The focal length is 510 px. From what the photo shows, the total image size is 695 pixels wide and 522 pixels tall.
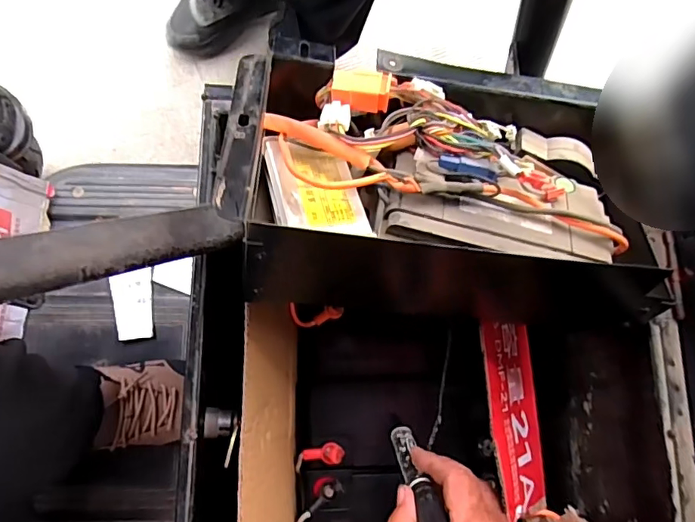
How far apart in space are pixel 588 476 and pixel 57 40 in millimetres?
1048

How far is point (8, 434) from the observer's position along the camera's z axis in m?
0.290

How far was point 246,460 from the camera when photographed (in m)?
0.342

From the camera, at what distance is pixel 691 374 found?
339 millimetres

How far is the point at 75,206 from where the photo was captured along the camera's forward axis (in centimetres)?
69.3

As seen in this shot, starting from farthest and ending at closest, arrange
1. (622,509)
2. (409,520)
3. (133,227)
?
(622,509) > (409,520) > (133,227)

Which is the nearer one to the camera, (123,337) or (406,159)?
(406,159)

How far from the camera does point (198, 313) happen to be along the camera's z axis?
0.339 meters

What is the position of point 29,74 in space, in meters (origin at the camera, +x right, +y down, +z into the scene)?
(-0.540, -0.316, 0.867)

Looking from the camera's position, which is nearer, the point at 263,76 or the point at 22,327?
the point at 263,76

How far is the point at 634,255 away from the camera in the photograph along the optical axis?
0.338 m

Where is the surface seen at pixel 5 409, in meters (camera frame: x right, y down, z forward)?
(-0.194, 0.084, 0.289)

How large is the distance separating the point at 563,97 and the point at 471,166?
10.0 centimetres

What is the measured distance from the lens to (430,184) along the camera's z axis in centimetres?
30.8

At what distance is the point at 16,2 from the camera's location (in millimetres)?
937

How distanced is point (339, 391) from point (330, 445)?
0.048 m

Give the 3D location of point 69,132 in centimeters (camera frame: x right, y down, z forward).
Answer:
(-49.0, -22.6, 89.8)

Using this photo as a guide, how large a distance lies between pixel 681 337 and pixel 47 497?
63.9 cm

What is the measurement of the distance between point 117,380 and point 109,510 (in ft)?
0.585

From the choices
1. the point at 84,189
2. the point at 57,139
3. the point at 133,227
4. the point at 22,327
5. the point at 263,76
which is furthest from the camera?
the point at 57,139

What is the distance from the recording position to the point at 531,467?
41.8 centimetres

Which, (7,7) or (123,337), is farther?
(7,7)

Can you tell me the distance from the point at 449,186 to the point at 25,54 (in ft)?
2.930
